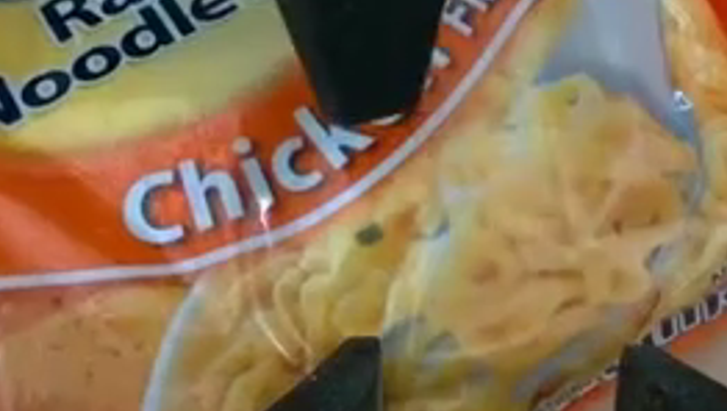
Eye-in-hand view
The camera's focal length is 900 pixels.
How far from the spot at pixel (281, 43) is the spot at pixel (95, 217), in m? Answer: Roughly 0.032 meters
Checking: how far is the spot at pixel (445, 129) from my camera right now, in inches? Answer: Roughly 4.5 inches
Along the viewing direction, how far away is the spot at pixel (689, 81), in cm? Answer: Roughly 11.9 centimeters
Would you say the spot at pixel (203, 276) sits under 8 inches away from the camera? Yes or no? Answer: Yes
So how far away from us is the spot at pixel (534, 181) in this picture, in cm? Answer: Roughly 11.3 centimeters
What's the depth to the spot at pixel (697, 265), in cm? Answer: Roughly 11.4 centimeters
